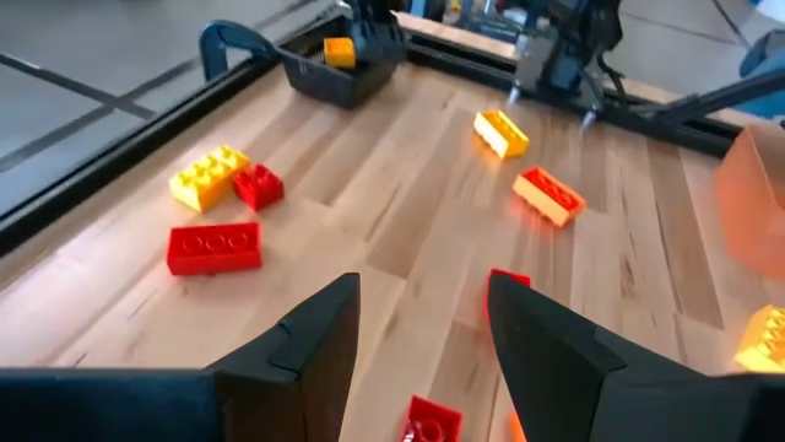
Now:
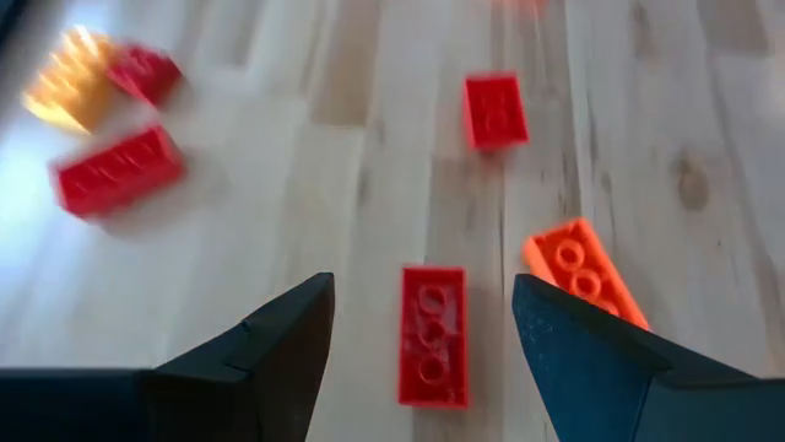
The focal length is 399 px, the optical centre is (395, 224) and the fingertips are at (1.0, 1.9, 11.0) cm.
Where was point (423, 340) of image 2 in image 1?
out of view
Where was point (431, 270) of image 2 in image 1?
[435, 405]
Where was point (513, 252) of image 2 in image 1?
[499, 422]
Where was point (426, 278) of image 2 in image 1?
[429, 412]
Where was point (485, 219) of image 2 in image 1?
[482, 386]
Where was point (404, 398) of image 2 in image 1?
out of view
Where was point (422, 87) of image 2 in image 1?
[456, 266]
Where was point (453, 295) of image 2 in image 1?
[448, 434]
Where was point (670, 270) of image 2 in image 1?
out of view
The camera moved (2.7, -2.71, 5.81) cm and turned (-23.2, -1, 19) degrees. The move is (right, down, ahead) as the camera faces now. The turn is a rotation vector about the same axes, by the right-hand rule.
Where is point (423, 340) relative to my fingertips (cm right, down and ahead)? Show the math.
In image 1: out of view, so can't triangulate
Estimated depth ~ 19.0 cm
Right of the camera = (x - centre x) * depth / focal length = (423 - 395) * 19.0 / 399 = 1.3 cm
Down from the camera = (y - centre y) * depth / focal length = (340 - 224) * 19.0 / 399 = 5.5 cm
From the fingertips = (right, down, depth) - fingertips = (1.3, 5.5, 19.0) - (1.0, 1.9, 11.0) = (0.3, 3.6, 8.0) cm
Between the fingers? no
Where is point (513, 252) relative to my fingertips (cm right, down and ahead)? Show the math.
In image 1: (499, 422)
Lens distortion: small
Corrected for the turn = (499, 422) rotated by (23.2, 1, -19) degrees = (526, 209)
Shift in y = 209 - 252 = -43 px
Pixels from centre = 209 - 224 = -15 px
Depth = (focal length * move down - pixels from centre * move ahead) / shift = (399 * (-2.71) - (-15) * 5.81) / (-43) = (-1081.29 - (-87.15)) / (-43) = -994.14 / (-43) = 23.1 cm
Right of the camera = (x - centre x) * depth / focal length = (513 - 395) * 23.1 / 399 = 6.8 cm
Down from the camera = (y - centre y) * depth / focal length = (252 - 224) * 23.1 / 399 = 1.6 cm
From the fingertips = (right, down, depth) - fingertips = (6.8, 1.6, 23.1) - (1.0, 1.9, 11.0) = (5.8, -0.3, 12.1) cm
Between the fingers? no
